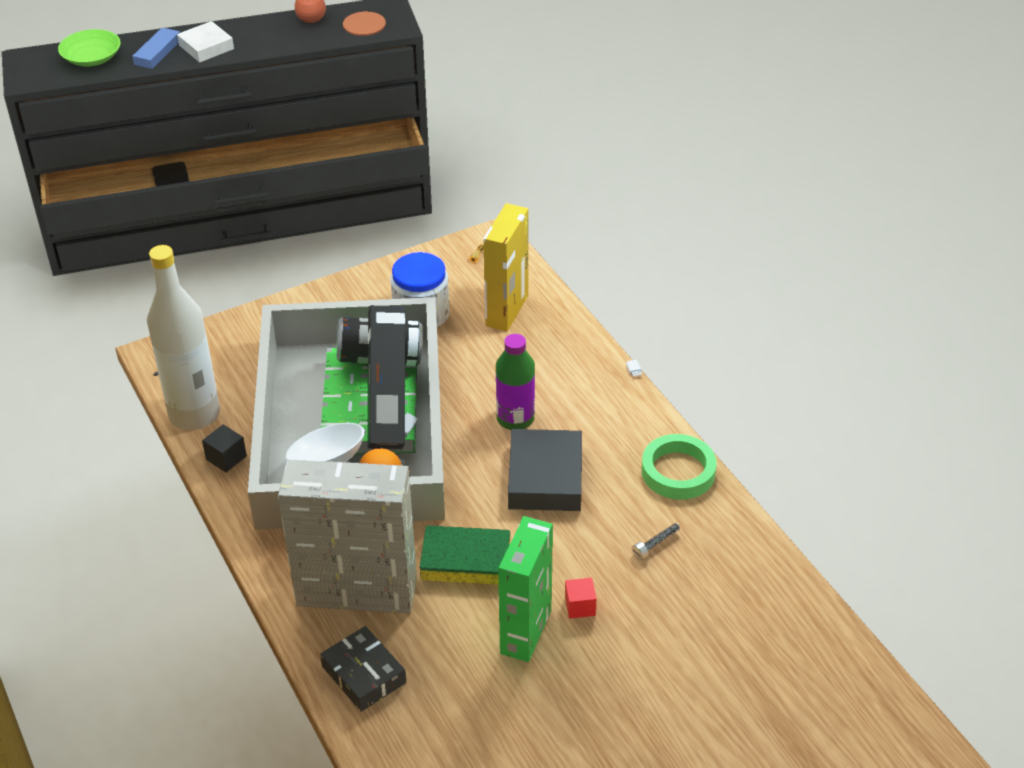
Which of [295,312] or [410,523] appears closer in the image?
[410,523]

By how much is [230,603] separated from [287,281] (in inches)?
35.46

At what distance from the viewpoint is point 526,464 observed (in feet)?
7.09

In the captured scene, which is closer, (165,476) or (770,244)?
(165,476)

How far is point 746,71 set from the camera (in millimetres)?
4070

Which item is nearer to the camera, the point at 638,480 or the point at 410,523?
the point at 410,523

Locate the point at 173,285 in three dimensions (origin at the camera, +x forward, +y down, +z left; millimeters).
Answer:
(2107, -133, 458)

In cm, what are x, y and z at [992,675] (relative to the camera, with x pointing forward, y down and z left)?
(270.0, 50.5, -83.2)

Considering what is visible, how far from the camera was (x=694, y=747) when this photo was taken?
1.87 meters

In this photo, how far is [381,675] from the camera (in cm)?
191.7

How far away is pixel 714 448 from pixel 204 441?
1.23m

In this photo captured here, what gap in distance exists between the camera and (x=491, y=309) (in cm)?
239.2

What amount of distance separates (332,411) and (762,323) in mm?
1381

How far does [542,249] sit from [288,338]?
4.133 ft

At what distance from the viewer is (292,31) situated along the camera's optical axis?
10.928 ft

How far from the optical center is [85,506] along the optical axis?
2.99 metres

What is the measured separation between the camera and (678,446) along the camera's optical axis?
2216 mm
